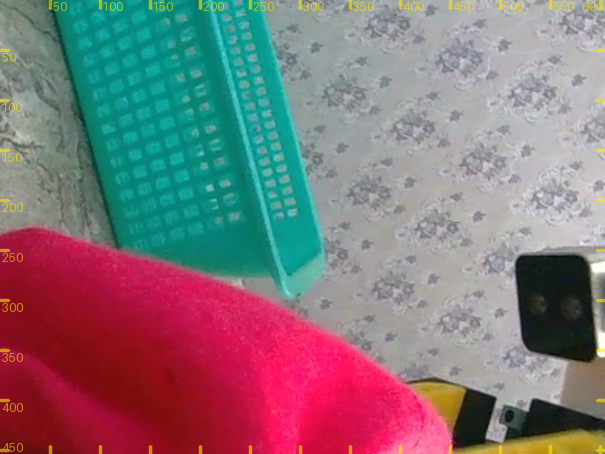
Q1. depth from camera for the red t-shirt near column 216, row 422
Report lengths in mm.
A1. 65 millimeters

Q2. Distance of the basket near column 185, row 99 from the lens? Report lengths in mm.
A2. 347 millimeters

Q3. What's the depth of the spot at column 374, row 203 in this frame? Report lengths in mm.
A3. 707 millimeters

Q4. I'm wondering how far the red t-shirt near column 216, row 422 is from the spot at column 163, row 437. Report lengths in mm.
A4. 9 millimeters

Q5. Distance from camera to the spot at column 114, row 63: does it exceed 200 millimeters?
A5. yep

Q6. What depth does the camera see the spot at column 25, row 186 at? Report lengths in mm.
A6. 296 millimeters

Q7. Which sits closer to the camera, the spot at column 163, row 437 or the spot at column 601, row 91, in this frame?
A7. the spot at column 163, row 437

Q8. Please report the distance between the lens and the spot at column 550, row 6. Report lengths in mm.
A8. 674 millimeters

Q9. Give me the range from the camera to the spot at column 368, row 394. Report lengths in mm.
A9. 76 millimeters

